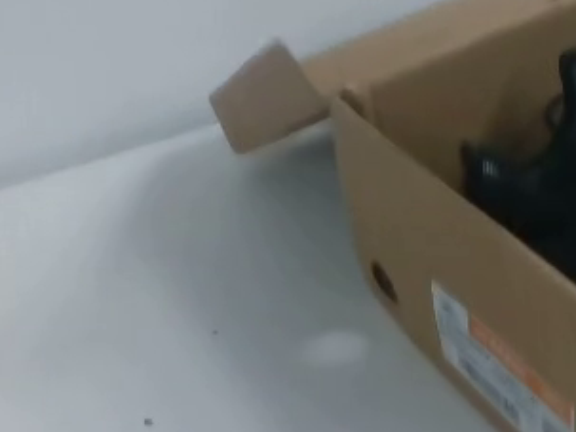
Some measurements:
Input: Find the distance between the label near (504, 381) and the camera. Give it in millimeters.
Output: Somewhere near 489 mm.
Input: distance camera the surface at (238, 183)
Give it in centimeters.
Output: 73.7 cm or so.
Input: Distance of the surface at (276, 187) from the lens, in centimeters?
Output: Around 72.6 cm.
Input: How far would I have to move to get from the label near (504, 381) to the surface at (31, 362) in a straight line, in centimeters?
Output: Somewhere around 27.2 cm.
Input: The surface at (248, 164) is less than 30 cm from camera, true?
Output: no
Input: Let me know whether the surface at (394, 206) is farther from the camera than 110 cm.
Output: no
